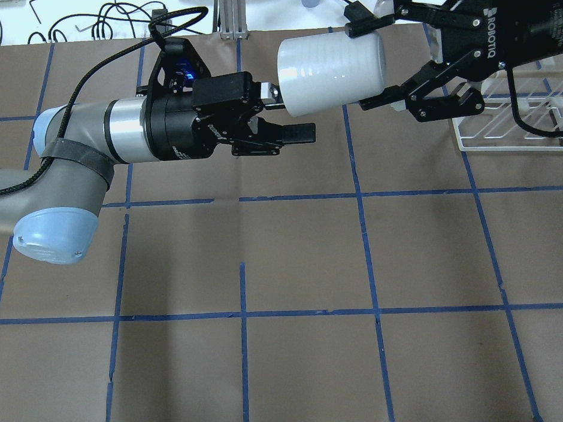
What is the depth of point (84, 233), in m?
0.44
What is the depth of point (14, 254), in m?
0.86
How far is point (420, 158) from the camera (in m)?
0.90
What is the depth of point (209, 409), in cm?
72.0
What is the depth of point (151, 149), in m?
0.46
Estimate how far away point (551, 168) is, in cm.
87.3
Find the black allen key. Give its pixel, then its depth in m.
(30, 2), 1.290 m
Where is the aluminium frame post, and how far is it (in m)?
(233, 7), 0.979 m
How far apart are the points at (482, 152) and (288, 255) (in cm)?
48.4
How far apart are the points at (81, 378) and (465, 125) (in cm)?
94.3
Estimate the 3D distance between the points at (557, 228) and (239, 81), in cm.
79.0
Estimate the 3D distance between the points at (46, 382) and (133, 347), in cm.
16.3
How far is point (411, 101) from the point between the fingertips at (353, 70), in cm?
6.0
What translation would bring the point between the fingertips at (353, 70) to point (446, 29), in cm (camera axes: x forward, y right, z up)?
-3.2, 6.7, 2.4
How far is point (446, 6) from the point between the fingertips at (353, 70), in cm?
8.5
